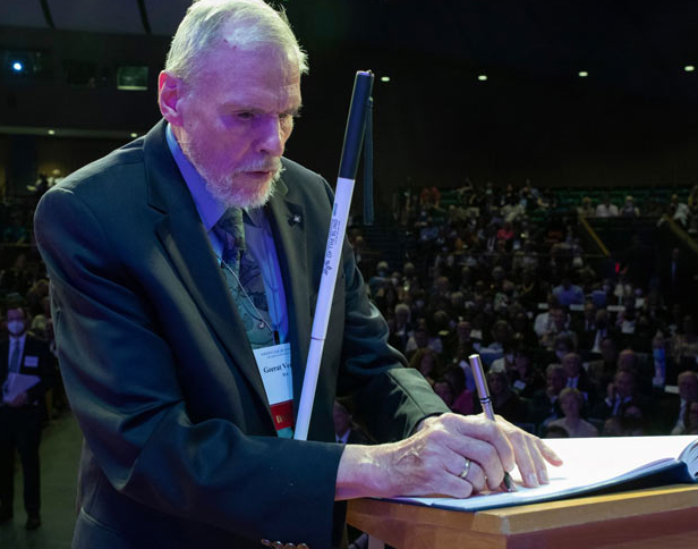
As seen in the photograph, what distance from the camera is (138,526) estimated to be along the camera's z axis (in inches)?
46.6

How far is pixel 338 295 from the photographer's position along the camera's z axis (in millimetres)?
1346

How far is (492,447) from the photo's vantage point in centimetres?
94

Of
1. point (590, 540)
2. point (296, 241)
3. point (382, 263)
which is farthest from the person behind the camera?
point (382, 263)

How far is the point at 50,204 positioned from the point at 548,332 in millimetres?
7606

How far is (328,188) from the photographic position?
5.18ft

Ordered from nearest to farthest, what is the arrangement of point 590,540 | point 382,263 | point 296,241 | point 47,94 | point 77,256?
1. point 590,540
2. point 77,256
3. point 296,241
4. point 382,263
5. point 47,94

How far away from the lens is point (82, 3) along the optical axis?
18288mm

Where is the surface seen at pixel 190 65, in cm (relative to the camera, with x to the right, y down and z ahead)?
(-24, -31, 122)

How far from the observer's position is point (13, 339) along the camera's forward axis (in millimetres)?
6471

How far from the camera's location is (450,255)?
11958 millimetres

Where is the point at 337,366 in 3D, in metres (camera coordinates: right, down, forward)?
(-0.02, 0.15, 1.34)

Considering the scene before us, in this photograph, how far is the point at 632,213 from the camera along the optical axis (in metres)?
14.7

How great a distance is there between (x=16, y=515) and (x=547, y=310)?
20.7 ft

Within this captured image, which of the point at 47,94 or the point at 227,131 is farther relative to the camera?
the point at 47,94

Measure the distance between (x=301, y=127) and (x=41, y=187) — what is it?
6173mm

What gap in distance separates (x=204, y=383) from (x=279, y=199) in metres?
0.40

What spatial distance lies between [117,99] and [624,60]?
11.9 metres

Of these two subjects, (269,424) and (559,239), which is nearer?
(269,424)

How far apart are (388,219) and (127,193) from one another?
45.9 feet

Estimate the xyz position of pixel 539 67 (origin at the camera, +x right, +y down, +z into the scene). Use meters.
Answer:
(4.52, -4.90, 19.32)

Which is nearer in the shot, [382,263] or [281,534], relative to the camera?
[281,534]

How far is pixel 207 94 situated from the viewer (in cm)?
120
